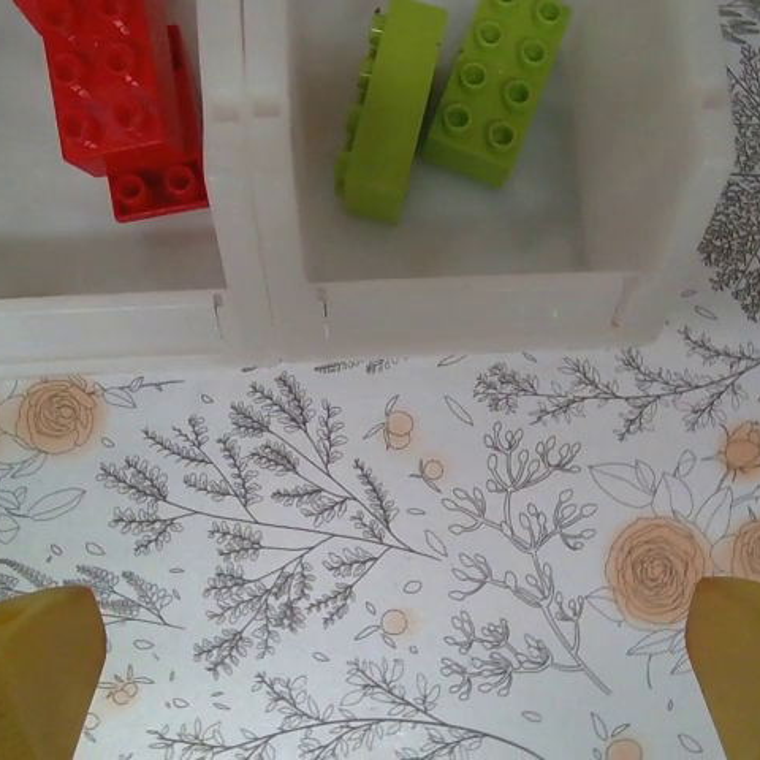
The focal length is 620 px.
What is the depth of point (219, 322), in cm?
17.8
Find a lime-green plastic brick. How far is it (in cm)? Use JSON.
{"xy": [502, 70], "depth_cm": 21.0}
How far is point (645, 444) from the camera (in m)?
0.23
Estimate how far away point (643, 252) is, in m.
0.18
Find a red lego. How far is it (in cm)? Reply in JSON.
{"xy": [168, 189], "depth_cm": 20.0}
